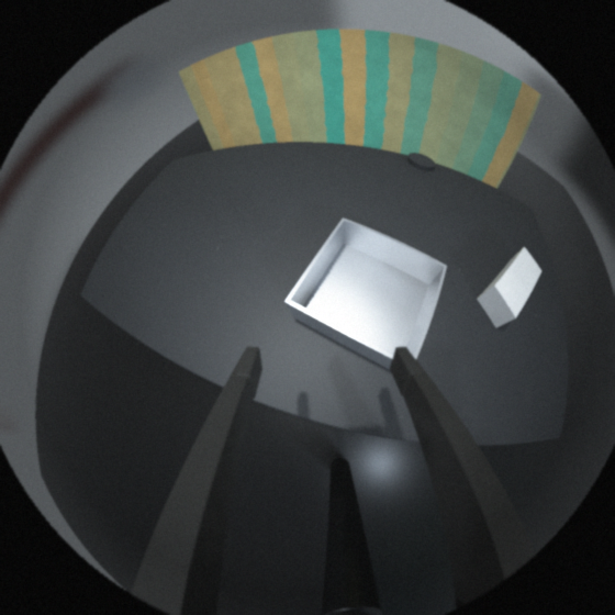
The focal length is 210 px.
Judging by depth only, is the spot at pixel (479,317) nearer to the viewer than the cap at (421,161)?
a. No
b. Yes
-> b.
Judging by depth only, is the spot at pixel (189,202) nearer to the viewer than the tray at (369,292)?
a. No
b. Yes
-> a.
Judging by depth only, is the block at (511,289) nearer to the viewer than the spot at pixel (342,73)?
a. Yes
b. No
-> a.
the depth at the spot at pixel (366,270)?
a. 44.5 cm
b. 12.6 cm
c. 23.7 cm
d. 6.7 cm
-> c.
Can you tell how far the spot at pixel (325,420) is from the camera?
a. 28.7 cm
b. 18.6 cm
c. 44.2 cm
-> b.
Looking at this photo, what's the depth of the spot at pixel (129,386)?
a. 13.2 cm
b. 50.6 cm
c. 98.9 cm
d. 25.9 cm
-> c.
